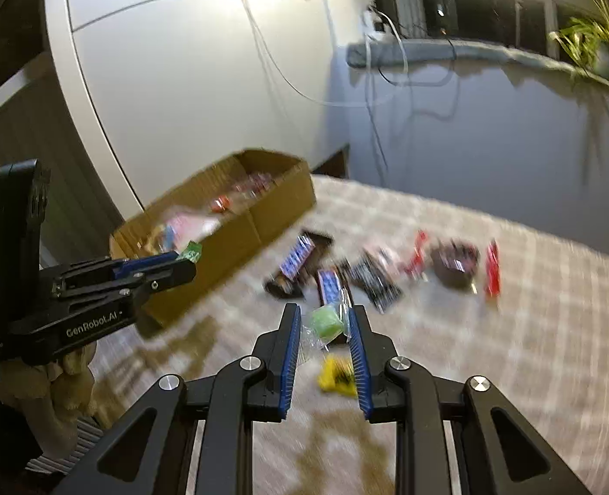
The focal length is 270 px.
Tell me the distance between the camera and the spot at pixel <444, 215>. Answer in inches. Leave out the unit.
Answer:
11
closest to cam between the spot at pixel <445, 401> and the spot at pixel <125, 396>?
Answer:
spot at pixel <445, 401>
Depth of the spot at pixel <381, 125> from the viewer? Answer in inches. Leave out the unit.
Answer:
27
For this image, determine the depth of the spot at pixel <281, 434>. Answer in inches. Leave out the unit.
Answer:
6
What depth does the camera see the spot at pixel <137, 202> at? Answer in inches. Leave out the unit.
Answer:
15
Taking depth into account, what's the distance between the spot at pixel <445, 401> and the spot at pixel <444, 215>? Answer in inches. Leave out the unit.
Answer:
11
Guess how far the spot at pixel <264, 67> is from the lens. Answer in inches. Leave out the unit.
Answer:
19
